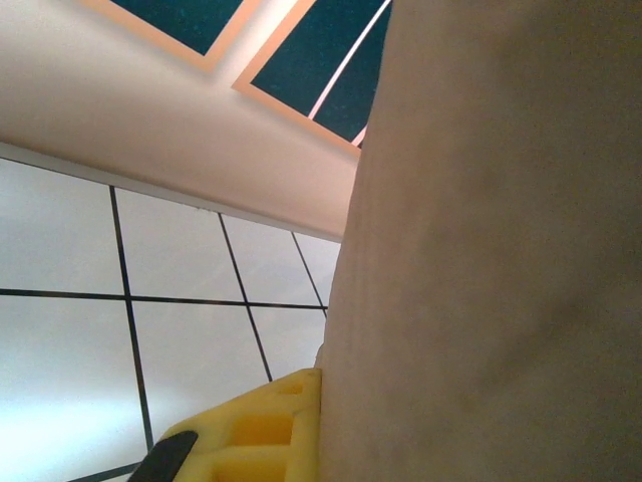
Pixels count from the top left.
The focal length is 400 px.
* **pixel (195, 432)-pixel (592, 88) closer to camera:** pixel (592, 88)
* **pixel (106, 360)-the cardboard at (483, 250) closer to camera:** the cardboard at (483, 250)
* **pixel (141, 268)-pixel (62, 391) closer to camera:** pixel (62, 391)
